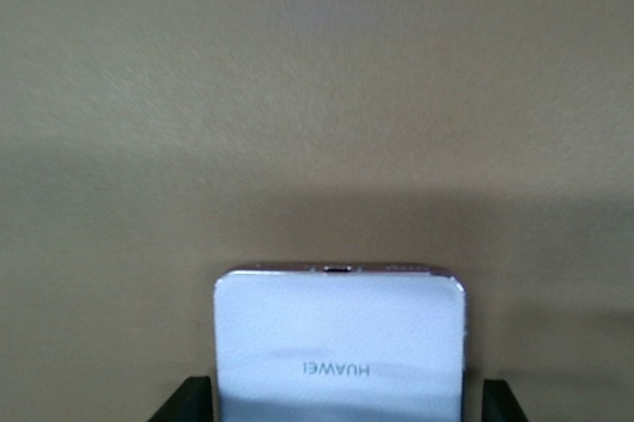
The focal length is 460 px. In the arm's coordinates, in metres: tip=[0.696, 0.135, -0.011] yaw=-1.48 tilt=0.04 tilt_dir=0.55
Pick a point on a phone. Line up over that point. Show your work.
Phone: at (337, 389)
Going straight down, the gripper lands at: (351, 391)
Offset right in the image ≈ -0.002 m
Offset up in the image ≈ 0.011 m
Image right, in the arm's axes = (cos(yaw), sin(yaw)) = (cos(-1.48), sin(-1.48)) = (0.091, -0.996)
Image up, in the arm's axes = (-sin(yaw), cos(yaw)) = (0.996, 0.091)
Move = offset right * image right + offset up * image up = -0.002 * (0.091, -0.996) + 0.011 * (0.996, 0.091) = (0.011, 0.003) m
Target = tip + move = (0.696, 0.135) + (0.011, 0.003) = (0.707, 0.138) m
Distance to move = sqrt(0.011^2 + 0.003^2) = 0.011 m
Lined up before moving (within 0.02 m)? 0.011 < 0.02, so yes
